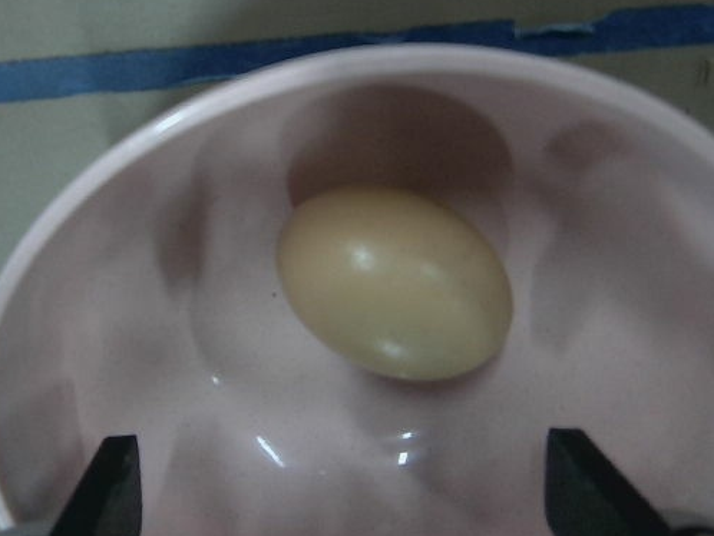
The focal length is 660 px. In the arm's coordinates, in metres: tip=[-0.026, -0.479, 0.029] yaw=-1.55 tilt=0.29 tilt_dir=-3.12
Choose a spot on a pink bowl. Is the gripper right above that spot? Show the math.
Pink bowl: pixel (136, 317)
Spot straight below the gripper: (330, 372)
Gap right in the picture ≈ -0.048 m
Gap up in the picture ≈ 0.029 m
Picture right, in the arm's axes = (cos(yaw), sin(yaw)) = (cos(-1.55), sin(-1.55)) = (0.021, -1.000)
Picture up, in the arm's axes = (-sin(yaw), cos(yaw)) = (1.000, 0.021)
Move = gap right × picture right + gap up × picture up = -0.048 × (0.021, -1.000) + 0.029 × (1.000, 0.021) = (0.028, 0.049) m
Goal = tip + move = (-0.026, -0.479) + (0.028, 0.049) = (0.002, -0.430) m
Distance to move = √(0.028² + 0.049²) = 0.056 m
Lined up (within 0.02 m)? 0.056 ≥ 0.02, so no
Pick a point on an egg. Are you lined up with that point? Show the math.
Egg: pixel (389, 277)
Spot straight below the gripper: (330, 372)
Gap right in the picture ≈ 0.011 m
Gap up in the picture ≈ 0.046 m
Picture right, in the arm's axes = (cos(yaw), sin(yaw)) = (cos(-1.55), sin(-1.55)) = (0.021, -1.000)
Picture up, in the arm's axes = (-sin(yaw), cos(yaw)) = (1.000, 0.021)
Move = gap right × picture right + gap up × picture up = 0.011 × (0.021, -1.000) + 0.046 × (1.000, 0.021) = (0.046, -0.010) m
Goal = tip + move = (-0.026, -0.479) + (0.046, -0.010) = (0.020, -0.489) m
Distance to move = √(0.046² + (-0.010)²) = 0.047 m
Lined up (within 0.02 m)? 0.047 ≥ 0.02, so no
